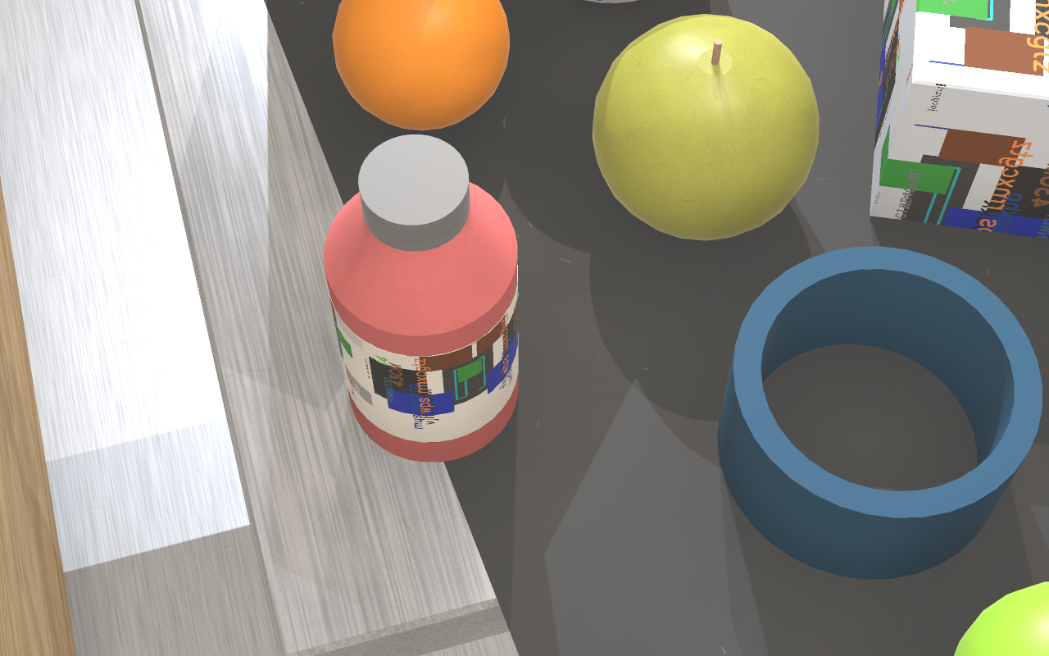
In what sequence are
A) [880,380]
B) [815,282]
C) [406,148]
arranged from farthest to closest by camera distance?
[880,380], [815,282], [406,148]

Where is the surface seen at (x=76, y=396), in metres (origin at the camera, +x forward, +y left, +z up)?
(1.409, 0.373, -0.057)

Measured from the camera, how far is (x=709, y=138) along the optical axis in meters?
0.535

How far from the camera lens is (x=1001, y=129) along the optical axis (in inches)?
21.36

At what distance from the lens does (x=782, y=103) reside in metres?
0.541

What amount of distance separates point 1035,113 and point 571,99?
16.9cm

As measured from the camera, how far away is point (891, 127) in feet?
1.863

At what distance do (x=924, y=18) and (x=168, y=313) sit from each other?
1.009 m

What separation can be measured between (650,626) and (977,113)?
0.192 m

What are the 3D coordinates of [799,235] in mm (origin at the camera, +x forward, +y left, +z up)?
(592, -96, 32)

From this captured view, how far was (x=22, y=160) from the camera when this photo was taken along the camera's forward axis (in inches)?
60.19

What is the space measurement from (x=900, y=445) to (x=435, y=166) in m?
0.191

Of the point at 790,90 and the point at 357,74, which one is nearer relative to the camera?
the point at 790,90

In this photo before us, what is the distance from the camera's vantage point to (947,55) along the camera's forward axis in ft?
1.754

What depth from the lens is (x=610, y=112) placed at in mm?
553

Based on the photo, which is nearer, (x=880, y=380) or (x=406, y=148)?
(x=406, y=148)

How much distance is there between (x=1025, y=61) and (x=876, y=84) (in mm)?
96

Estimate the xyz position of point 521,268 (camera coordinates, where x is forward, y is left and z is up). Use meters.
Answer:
(0.585, 0.001, 0.021)

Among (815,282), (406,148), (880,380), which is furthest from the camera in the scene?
(880,380)

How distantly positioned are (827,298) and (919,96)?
0.070 metres

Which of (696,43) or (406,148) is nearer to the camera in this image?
(406,148)

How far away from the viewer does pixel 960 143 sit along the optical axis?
0.552 meters

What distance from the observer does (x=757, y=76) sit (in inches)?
21.29
